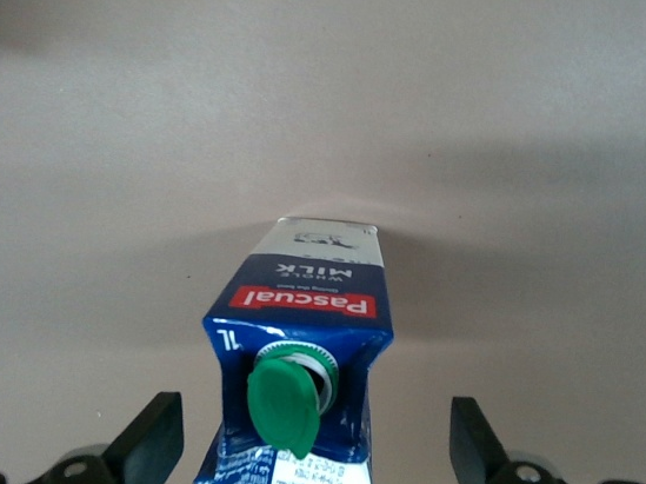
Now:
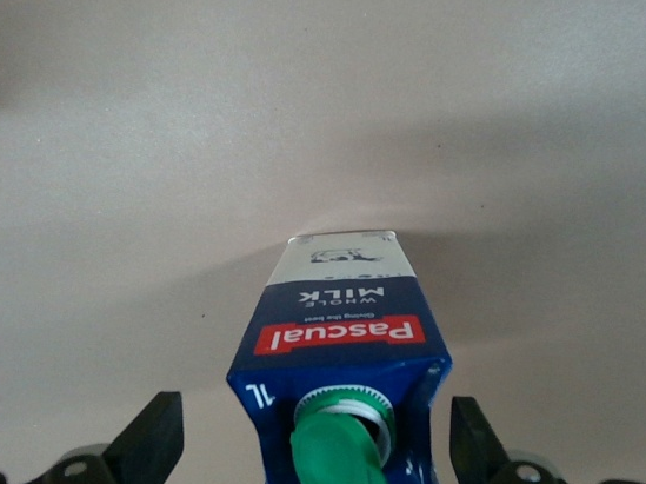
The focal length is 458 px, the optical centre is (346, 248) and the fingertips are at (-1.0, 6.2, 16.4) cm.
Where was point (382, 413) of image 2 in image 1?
[328, 369]
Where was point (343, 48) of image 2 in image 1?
[355, 51]
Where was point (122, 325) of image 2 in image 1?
[113, 274]
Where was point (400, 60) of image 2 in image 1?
[406, 71]
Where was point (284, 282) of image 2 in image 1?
[266, 253]
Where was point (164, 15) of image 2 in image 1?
out of view
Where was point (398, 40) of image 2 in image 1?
[406, 52]
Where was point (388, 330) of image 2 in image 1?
[347, 304]
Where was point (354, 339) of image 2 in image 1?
[316, 307]
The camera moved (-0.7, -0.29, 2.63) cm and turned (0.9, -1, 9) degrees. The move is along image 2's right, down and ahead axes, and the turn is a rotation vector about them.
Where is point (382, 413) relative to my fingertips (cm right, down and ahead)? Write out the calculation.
In image 1: (328, 369)
Lens distortion: small
Corrected for the turn = (328, 369) rotated by (-0.9, 1, -9) degrees = (356, 377)
Disparity in y = 377 - 413 = -36 px
Pixels from centre = 377 - 248 = 129 px
Depth = (focal length * move down - pixels from centre * move ahead) / disparity = (458 * (-0.29) - 129 * 2.63) / (-36) = (-132.82 - 339.27) / (-36) = -472.09 / (-36) = 13.1 cm
Right of the camera = (x - centre x) * depth / focal length = (382 - 346) * 13.1 / 458 = 1.0 cm
Down from the camera = (y - centre y) * depth / focal length = (413 - 248) * 13.1 / 458 = 4.7 cm
From the fingertips = (right, down, depth) - fingertips = (1.0, 4.7, 13.1) - (-1.0, 6.2, 16.4) = (2.0, -1.5, -3.3) cm
Would closing now pinch that exact spot? maybe
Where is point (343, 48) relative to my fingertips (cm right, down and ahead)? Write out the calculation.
In image 1: (355, 51)
Lens distortion: small
Corrected for the turn = (355, 51) rotated by (-0.9, 1, -9) degrees = (333, 60)
Disparity in y = 60 - 48 = 12 px
Pixels from centre = 60 - 248 = -188 px
Depth = (focal length * move down - pixels from centre * move ahead) / disparity = (458 * (-0.29) - (-188) * 2.63) / 12 = (-132.82 - (-494.44)) / 12 = 361.62 / 12 = 30.1 cm
Right of the camera = (x - centre x) * depth / focal length = (343 - 346) * 30.1 / 458 = -0.2 cm
Down from the camera = (y - centre y) * depth / focal length = (48 - 248) * 30.1 / 458 = -13.1 cm
From the fingertips = (right, down, depth) - fingertips = (-0.2, -13.1, 30.1) - (-1.0, 6.2, 16.4) = (0.8, -19.3, 13.7) cm
Would closing now pinch that exact spot? no
